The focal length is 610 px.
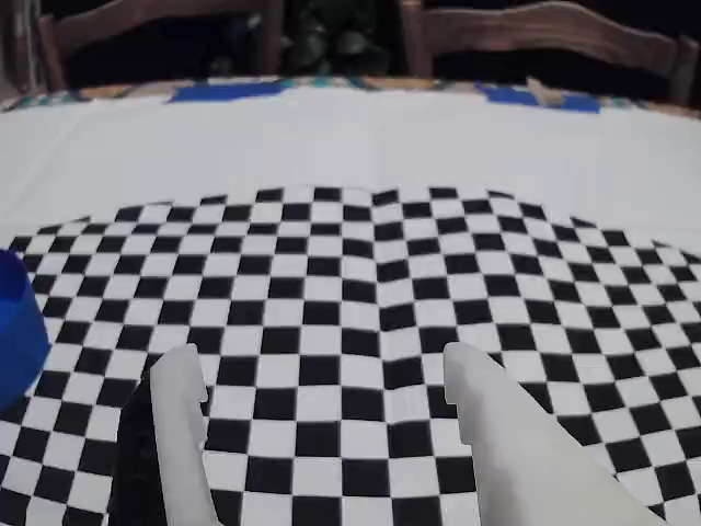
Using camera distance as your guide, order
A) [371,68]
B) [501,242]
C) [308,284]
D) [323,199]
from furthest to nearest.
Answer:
[371,68], [323,199], [501,242], [308,284]

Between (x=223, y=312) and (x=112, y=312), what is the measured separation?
2.66 inches

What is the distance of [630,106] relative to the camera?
613 millimetres

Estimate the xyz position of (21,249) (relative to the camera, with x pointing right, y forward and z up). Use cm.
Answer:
(-25.9, 34.0, 0.6)

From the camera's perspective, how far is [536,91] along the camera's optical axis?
0.613 m

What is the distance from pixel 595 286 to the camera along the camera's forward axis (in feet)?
1.140

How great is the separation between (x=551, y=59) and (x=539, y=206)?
420 mm

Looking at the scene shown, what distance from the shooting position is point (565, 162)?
0.478 m

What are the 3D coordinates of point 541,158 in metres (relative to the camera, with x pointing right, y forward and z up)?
(0.122, 0.480, 0.083)

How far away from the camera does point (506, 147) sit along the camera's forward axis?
0.488 metres

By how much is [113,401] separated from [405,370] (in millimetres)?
145

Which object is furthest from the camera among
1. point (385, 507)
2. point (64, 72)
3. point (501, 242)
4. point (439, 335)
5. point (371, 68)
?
point (371, 68)

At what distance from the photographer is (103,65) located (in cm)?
70.3

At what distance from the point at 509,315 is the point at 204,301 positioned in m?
0.166

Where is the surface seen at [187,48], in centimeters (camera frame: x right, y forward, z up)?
(-31.2, 81.0, 31.7)

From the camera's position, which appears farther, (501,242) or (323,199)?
(323,199)

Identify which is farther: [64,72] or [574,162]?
[64,72]

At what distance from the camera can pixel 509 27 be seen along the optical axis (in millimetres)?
648

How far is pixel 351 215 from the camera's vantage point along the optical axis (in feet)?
1.293

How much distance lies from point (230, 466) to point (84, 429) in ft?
0.251

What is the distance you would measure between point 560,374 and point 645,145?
338mm

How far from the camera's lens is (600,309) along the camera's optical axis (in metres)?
0.330

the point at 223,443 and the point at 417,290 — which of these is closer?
the point at 223,443
